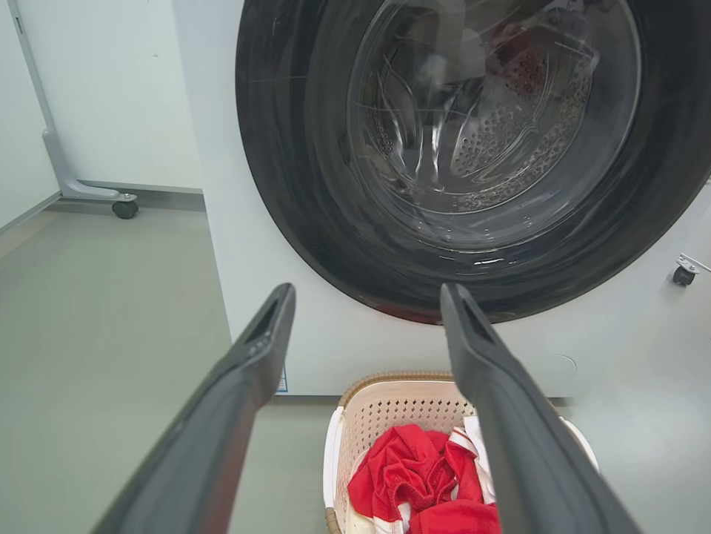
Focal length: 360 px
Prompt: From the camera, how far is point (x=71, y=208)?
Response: 113.9 cm from the camera.

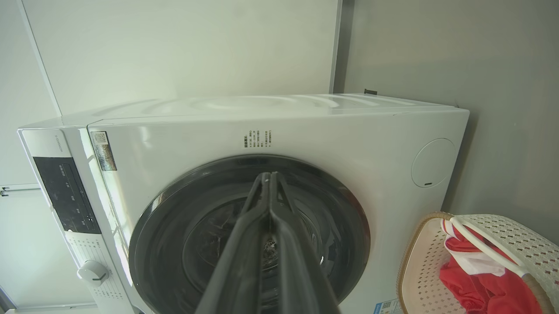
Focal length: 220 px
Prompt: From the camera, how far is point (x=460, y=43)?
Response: 45.9 cm from the camera.

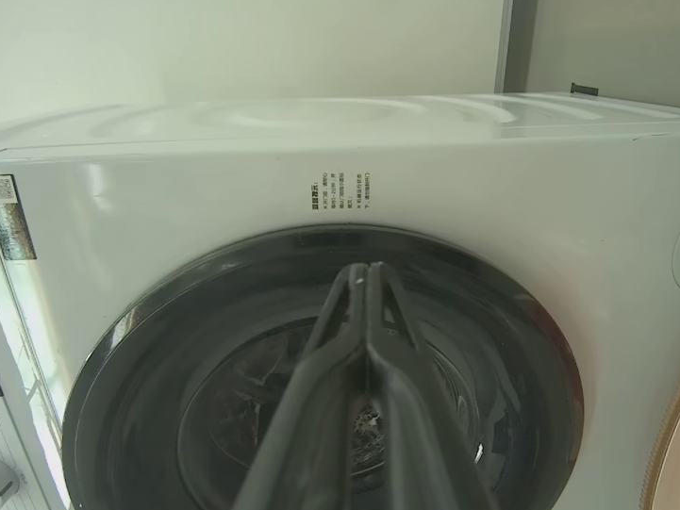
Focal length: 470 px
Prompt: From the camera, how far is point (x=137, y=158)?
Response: 37.0 cm from the camera.

